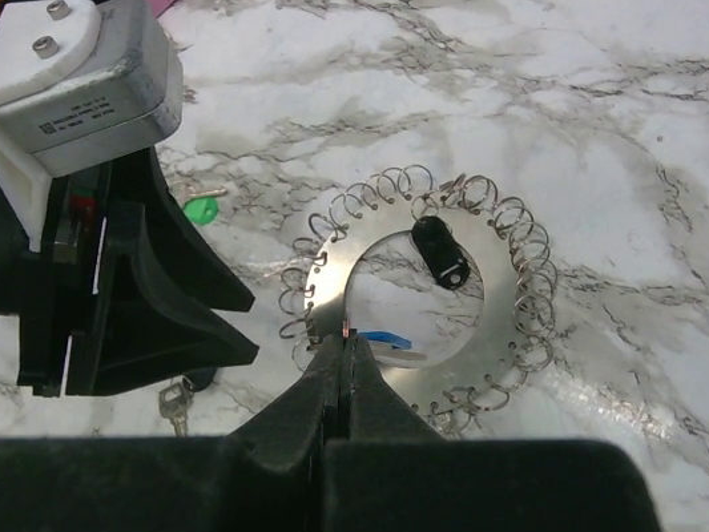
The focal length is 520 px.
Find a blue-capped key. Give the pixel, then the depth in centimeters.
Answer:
[386, 343], 31.7 centimeters

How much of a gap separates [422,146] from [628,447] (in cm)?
21.6

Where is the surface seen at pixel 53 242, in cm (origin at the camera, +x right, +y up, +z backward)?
(-9.4, 0.7, -16.4)

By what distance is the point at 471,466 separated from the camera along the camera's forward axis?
0.107ft

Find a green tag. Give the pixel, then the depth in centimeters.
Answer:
(200, 206), 39.2 centimeters

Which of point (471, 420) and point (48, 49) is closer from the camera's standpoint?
point (48, 49)

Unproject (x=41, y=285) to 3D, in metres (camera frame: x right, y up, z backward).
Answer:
(-0.104, -0.006, -0.175)

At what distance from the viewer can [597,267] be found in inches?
11.47

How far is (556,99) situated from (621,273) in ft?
0.389

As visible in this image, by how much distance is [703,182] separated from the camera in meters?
0.286

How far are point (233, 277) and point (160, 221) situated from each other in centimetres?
5.3

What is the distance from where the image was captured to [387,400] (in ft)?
0.312

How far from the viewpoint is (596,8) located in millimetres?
335

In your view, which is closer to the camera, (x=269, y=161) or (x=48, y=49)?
(x=48, y=49)

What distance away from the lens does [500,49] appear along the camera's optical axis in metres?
0.349

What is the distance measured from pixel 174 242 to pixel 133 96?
119mm

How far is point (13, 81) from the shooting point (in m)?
0.128

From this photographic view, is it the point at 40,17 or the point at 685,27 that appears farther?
the point at 685,27

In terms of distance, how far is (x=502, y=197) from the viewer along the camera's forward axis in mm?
320
